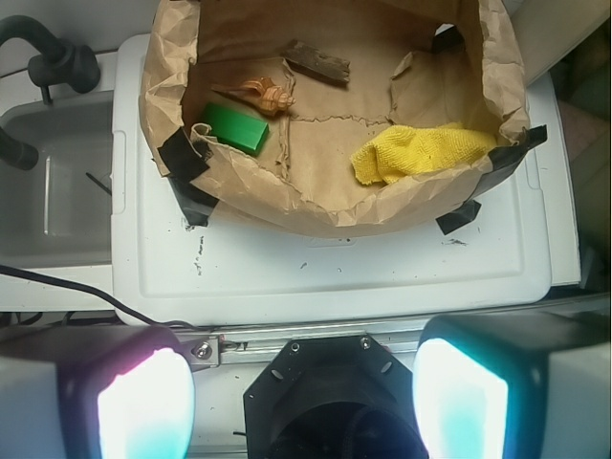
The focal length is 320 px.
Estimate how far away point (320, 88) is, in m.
0.30
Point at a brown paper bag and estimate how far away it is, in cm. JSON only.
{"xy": [316, 214], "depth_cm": 15.9}
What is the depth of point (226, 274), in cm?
29.0
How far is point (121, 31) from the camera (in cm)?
31.0
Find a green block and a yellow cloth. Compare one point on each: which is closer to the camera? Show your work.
Green block: pixel (233, 127), depth ≈ 28.5 cm
Yellow cloth: pixel (418, 150), depth ≈ 25.8 cm
Compare the depths: 25.8 < 28.5
Closer: yellow cloth
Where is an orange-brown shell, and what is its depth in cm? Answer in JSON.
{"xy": [261, 94], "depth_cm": 27.5}
